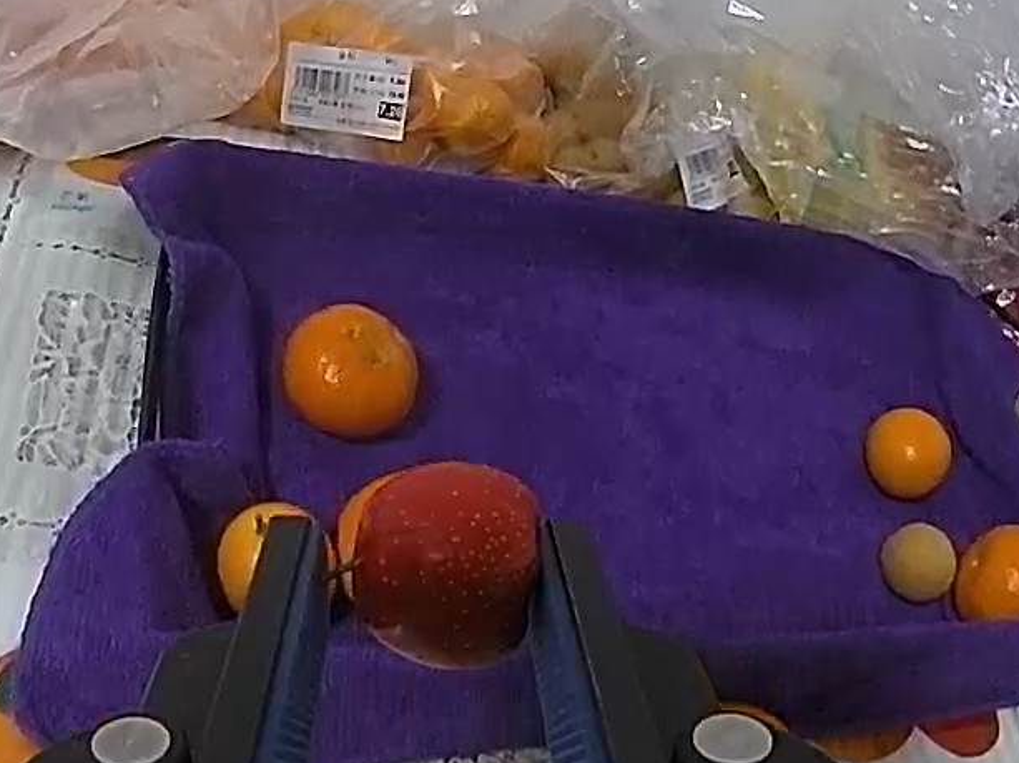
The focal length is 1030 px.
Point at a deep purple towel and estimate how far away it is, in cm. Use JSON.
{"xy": [677, 376], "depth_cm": 38.4}
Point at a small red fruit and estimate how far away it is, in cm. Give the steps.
Pixel: (446, 532)
Edge pixels: (430, 663), (459, 462)
Apparent size = sqrt((459 - 430)^2 + (663 - 462)^2) = 203 px
Real size: about 2.4 cm
Distance from the camera = focal length * real size / apparent size = 1030 * 2.4 / 203 = 12.2 cm
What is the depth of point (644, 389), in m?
0.373
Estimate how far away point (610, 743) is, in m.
0.078
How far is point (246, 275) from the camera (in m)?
0.362
